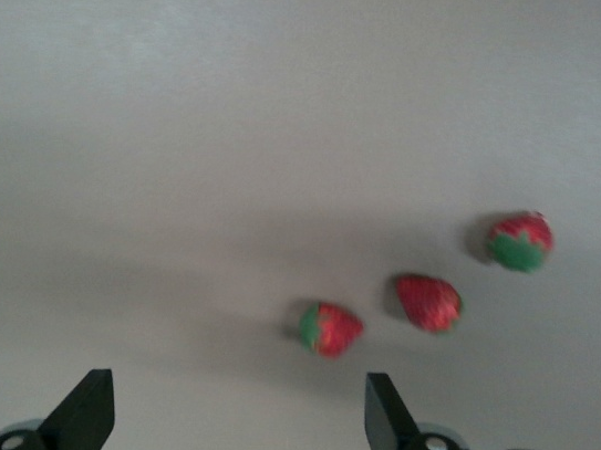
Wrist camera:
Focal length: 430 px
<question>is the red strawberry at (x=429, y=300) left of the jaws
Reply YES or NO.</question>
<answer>NO</answer>
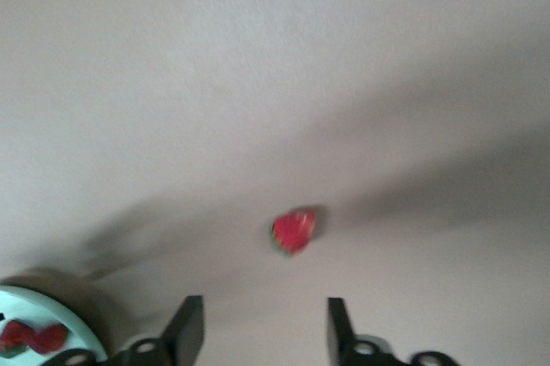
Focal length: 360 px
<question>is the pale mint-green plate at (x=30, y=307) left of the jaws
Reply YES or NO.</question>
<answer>YES</answer>
